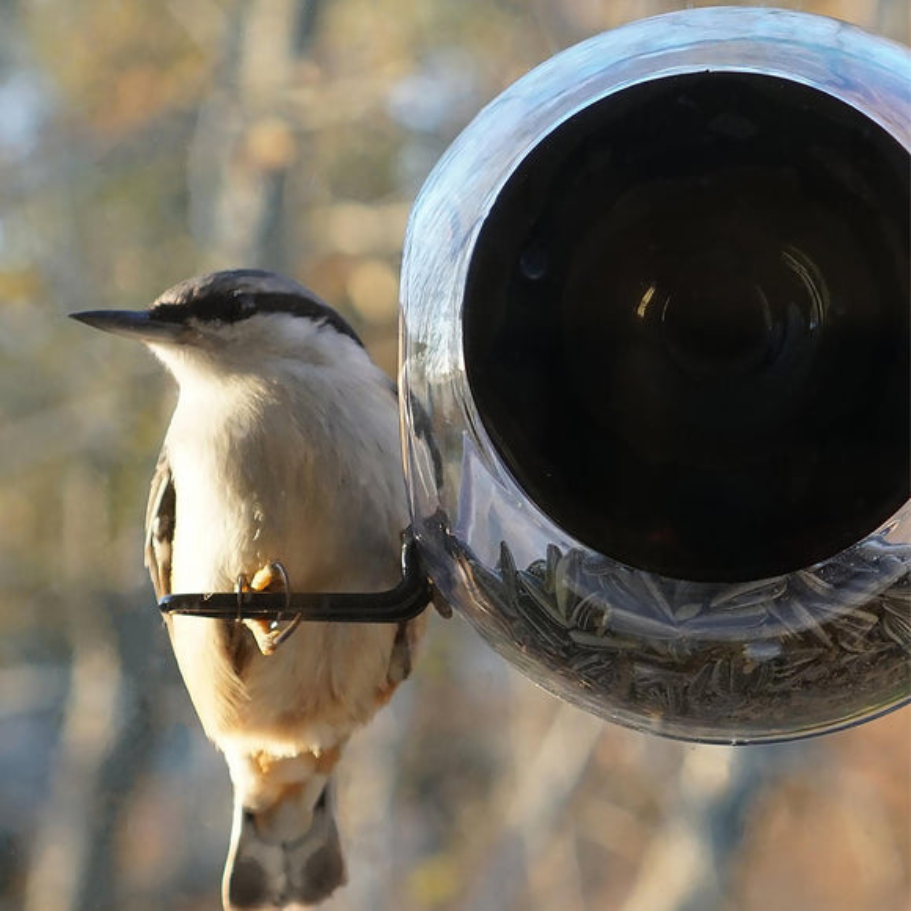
| the bird at (275, 528) → the spot at pixel (712, 717) length | 8 centimeters |
| the bird at (275, 528) depth (from camera) | 33 centimeters |
| farther of the spot at pixel (712, 717) and the spot at pixel (278, 682) | the spot at pixel (278, 682) |
| the spot at pixel (574, 509) depth value | 28 centimeters |
